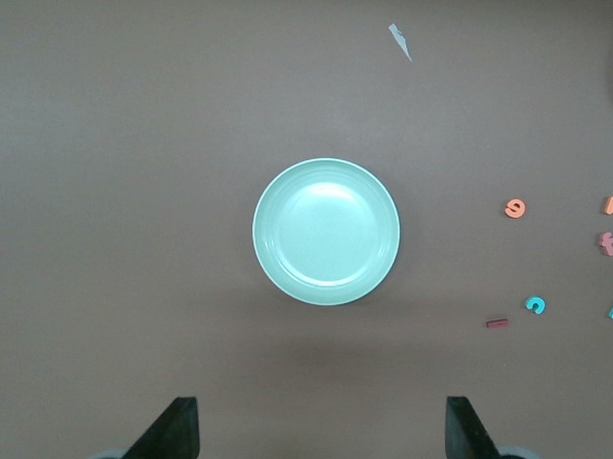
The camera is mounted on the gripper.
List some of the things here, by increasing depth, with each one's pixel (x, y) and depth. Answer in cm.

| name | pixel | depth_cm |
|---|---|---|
| orange letter | [516, 208] | 57.6 |
| mint green plate | [326, 232] | 57.9 |
| blue letter | [536, 304] | 58.9 |

